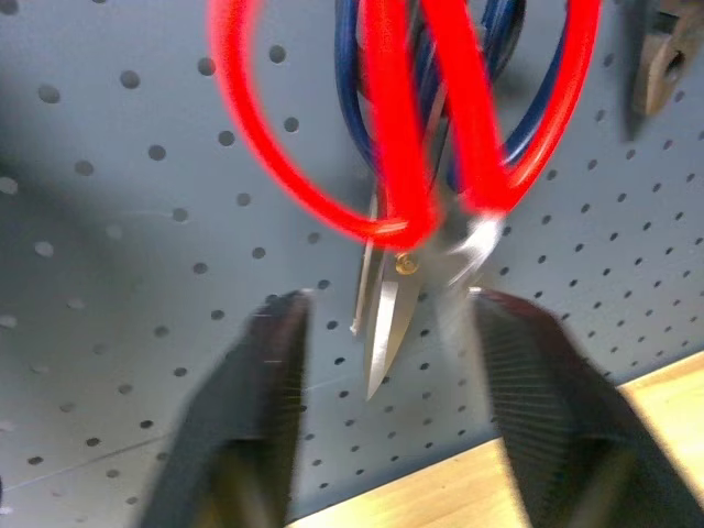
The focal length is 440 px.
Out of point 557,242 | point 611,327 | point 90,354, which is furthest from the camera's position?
point 611,327

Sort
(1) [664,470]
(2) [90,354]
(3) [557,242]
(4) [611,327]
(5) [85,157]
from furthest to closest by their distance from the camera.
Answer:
(4) [611,327]
(3) [557,242]
(2) [90,354]
(5) [85,157]
(1) [664,470]

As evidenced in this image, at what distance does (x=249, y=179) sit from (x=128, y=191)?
0.137 ft

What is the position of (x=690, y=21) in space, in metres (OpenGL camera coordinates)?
(0.132, 0.096, -0.165)

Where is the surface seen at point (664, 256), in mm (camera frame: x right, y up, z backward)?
(195, 6, -264)

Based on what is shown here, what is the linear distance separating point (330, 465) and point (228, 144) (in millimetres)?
200

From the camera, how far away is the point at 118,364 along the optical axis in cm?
18.3

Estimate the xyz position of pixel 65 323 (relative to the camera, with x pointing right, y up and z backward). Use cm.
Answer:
(-11.1, -2.2, -16.6)

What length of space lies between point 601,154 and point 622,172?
21 mm

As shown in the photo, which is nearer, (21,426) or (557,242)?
(21,426)

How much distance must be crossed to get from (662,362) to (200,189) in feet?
1.185

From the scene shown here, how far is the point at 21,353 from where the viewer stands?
166 millimetres

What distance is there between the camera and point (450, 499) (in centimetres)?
26.8

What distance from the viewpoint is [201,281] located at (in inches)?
6.89

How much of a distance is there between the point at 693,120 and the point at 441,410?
0.210 meters

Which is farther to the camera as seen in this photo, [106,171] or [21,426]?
[21,426]

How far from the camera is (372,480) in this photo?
0.920ft

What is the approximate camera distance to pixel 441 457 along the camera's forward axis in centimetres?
29.5

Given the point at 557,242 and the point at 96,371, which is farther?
the point at 557,242

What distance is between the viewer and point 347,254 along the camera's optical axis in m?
0.188

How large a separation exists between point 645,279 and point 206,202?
0.266 meters

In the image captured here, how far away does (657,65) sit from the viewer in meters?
0.175

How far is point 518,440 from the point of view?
78mm
